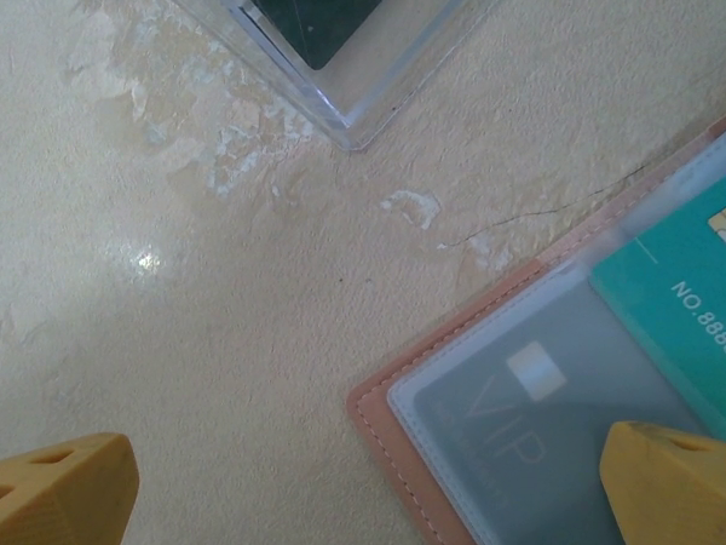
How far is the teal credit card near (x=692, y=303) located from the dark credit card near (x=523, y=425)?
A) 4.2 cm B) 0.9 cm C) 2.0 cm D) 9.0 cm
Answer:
A
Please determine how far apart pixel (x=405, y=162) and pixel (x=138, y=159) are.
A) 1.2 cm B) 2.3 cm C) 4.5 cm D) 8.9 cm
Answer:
D
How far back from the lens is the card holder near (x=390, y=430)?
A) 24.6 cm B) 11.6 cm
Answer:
B
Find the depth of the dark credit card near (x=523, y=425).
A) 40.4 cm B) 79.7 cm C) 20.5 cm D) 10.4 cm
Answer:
D
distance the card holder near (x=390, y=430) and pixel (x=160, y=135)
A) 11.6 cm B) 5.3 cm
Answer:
A
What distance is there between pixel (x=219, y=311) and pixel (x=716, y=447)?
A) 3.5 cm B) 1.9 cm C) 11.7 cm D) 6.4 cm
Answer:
C
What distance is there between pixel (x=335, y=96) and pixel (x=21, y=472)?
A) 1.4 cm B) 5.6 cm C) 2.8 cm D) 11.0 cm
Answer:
D
